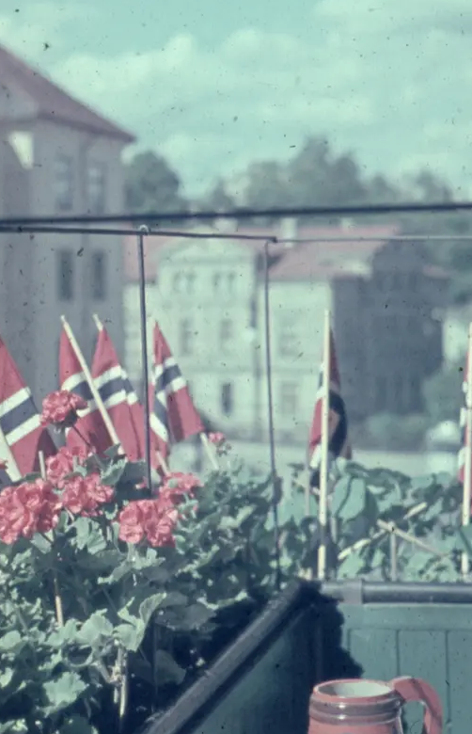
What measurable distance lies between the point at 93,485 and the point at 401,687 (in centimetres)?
110

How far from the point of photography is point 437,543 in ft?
24.0

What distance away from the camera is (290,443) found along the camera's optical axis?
6507cm

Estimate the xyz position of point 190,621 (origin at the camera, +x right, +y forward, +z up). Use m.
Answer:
(-0.14, 4.23, -0.75)

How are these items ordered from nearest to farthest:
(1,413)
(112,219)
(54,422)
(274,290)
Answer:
(112,219) → (54,422) → (1,413) → (274,290)

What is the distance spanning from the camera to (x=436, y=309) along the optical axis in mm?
68815

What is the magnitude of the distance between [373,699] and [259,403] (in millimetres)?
61251

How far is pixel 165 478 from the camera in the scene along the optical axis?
5873mm

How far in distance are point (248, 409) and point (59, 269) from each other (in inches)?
1396

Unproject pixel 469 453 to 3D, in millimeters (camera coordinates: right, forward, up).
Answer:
(1151, 6997, -424)

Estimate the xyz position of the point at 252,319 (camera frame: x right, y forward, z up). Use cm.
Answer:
(73, 6318, 211)

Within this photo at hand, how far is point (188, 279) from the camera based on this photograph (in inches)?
2360

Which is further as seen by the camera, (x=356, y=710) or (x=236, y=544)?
(x=236, y=544)

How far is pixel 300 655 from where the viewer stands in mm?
5170

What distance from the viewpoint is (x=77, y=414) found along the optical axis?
4.97 meters

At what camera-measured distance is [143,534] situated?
3.97 meters

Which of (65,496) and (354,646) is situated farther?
(354,646)

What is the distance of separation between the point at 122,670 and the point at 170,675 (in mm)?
338

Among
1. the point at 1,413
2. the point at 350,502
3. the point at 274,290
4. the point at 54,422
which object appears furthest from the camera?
the point at 274,290

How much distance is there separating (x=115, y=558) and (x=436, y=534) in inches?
166

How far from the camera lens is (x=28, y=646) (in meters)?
3.46

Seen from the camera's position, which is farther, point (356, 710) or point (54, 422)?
point (54, 422)

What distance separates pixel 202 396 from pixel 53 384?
42.4 meters
